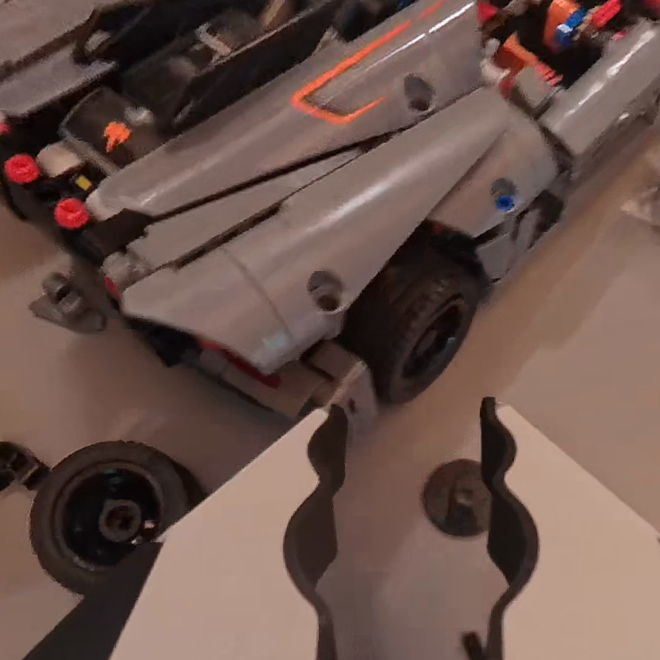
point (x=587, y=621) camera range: 7.1 cm
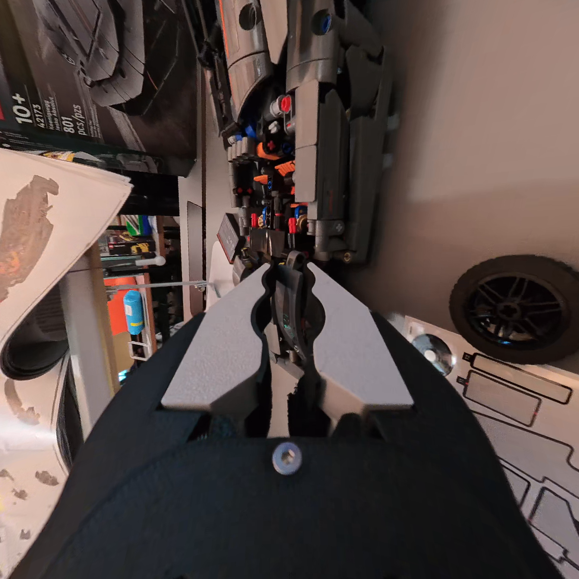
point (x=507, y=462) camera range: 11.4 cm
